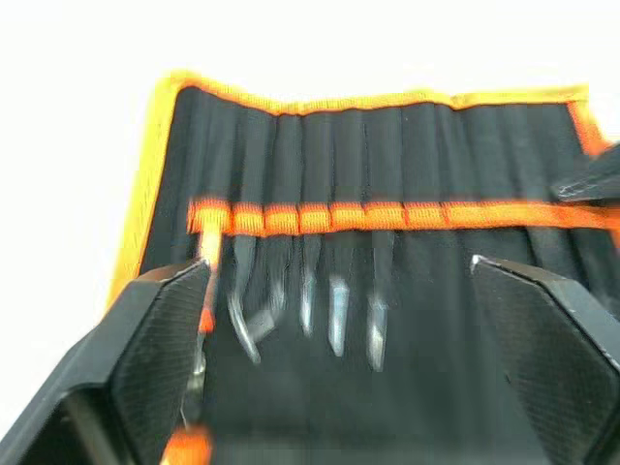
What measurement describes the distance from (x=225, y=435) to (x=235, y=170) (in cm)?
11.2

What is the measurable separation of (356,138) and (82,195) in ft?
0.46

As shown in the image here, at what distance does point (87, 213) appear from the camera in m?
0.19

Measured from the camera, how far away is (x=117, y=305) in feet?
0.23

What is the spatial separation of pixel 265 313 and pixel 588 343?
109 mm

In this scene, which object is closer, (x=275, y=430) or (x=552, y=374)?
(x=552, y=374)

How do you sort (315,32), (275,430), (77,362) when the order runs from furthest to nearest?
(315,32) > (275,430) > (77,362)

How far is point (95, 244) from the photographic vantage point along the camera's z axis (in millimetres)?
179

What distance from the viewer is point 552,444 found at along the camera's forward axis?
0.07 metres

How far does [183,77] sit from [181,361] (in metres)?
0.17

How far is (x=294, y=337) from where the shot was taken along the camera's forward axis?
14.6 cm

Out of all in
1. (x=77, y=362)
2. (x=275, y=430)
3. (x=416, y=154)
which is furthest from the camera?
(x=416, y=154)

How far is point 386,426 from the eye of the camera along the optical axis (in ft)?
0.43

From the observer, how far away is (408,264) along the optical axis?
0.507ft

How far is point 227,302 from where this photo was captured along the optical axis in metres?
0.15

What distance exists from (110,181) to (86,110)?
58mm

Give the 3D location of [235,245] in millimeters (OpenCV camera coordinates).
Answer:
(-31, 6, 162)

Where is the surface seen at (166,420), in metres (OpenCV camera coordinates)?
(-0.029, 0.038, 0.076)

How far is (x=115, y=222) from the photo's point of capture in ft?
0.60

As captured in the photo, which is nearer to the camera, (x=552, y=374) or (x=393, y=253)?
(x=552, y=374)

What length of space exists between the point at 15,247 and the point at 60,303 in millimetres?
44

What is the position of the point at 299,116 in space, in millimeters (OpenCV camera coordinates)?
(-5, -58, 191)

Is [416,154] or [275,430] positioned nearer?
[275,430]
